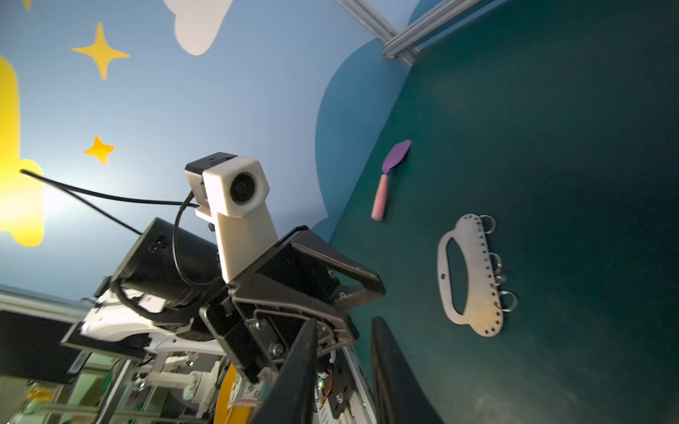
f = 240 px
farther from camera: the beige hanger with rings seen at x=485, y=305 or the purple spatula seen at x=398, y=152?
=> The purple spatula.
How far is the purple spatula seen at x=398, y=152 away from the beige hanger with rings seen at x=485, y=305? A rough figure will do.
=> 37 cm.
